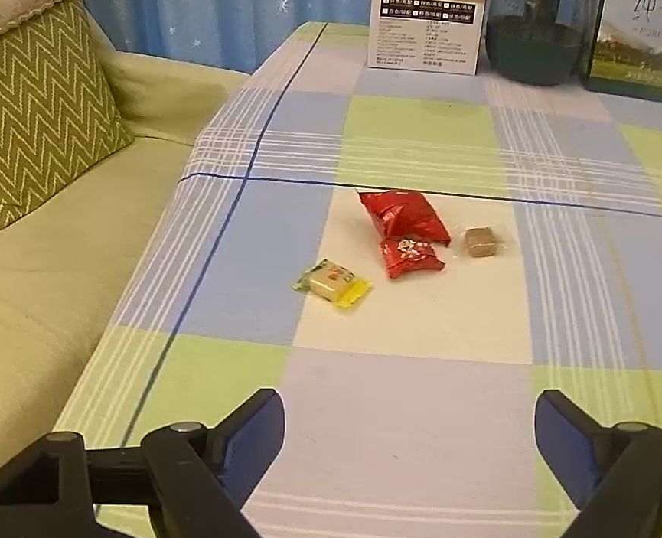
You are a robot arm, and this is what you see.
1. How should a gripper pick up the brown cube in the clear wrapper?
Close gently on the solid cube in the middle rather than on the loose ends of its wrapper.
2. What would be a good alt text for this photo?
A gripper reaches over a checked tablecloth where a few small wrapped treats lie, with a sofa and patterned cushion to the left.
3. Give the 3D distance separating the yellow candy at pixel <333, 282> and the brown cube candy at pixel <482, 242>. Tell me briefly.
About 11.4 cm apart.
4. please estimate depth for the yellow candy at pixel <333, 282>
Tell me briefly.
It's 37.0 cm away.
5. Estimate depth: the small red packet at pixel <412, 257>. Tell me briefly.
Approximately 38.5 cm.
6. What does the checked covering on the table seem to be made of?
It seems to be made of woven cloth.
